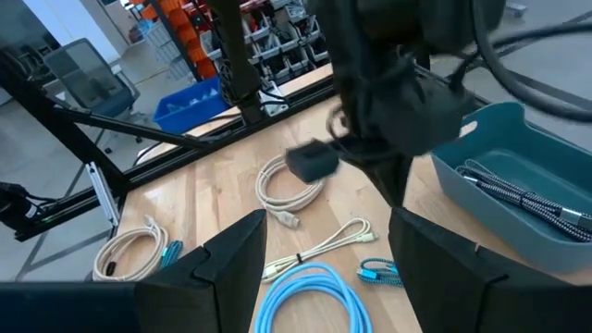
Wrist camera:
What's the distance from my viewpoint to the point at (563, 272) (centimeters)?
about 30.0 cm
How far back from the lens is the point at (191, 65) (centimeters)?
about 262.0 cm
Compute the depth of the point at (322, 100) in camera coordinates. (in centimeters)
about 72.6 cm
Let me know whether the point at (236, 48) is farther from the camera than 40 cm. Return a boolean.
true
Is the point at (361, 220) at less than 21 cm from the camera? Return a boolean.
false
